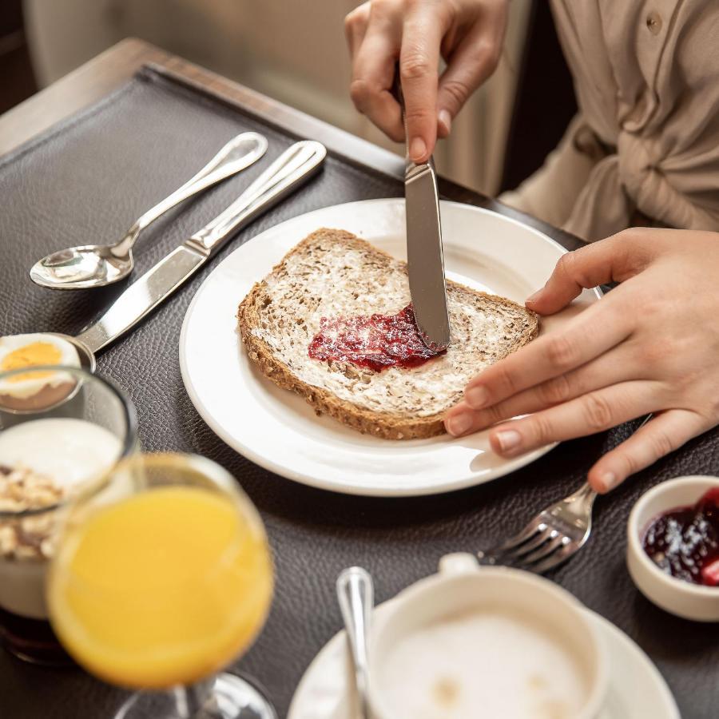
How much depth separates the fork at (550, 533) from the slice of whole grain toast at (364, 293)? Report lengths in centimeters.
11.8 cm
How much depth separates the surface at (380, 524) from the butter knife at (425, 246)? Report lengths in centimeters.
10.6 cm
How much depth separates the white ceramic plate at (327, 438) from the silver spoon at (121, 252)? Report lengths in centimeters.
10.7 cm
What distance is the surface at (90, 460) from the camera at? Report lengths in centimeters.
54.1 cm
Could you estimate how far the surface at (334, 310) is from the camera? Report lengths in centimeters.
68.5 cm
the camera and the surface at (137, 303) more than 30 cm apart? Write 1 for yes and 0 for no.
1
